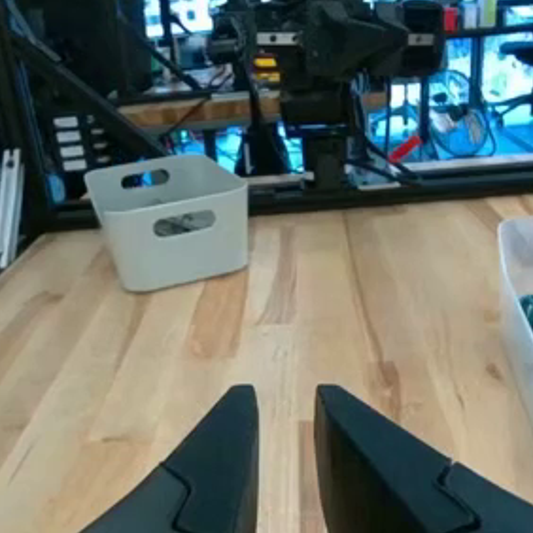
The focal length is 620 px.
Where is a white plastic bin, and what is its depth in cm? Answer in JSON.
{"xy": [176, 233], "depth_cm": 56.8}
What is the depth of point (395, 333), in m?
0.460
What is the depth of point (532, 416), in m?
0.353
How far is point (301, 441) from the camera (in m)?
0.360
